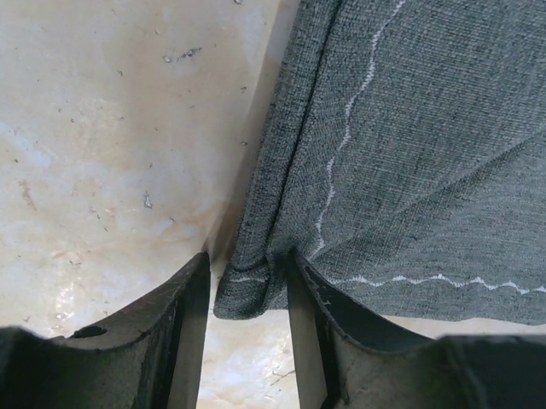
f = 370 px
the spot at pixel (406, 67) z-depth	12.2 centimetres
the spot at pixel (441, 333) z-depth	21.1 centimetres
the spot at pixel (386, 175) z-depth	14.1 centimetres
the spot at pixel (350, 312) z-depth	8.6 centimetres
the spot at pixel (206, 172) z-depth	12.9 centimetres
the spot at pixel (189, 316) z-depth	9.5 centimetres
